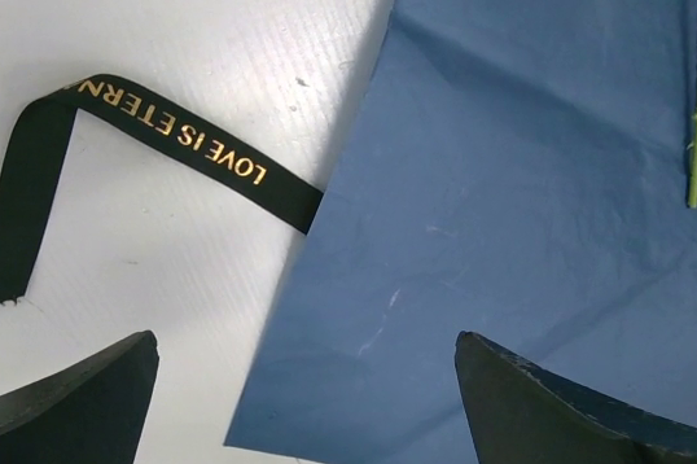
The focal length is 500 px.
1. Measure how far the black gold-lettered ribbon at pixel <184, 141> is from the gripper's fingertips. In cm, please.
Around 14.4 cm.
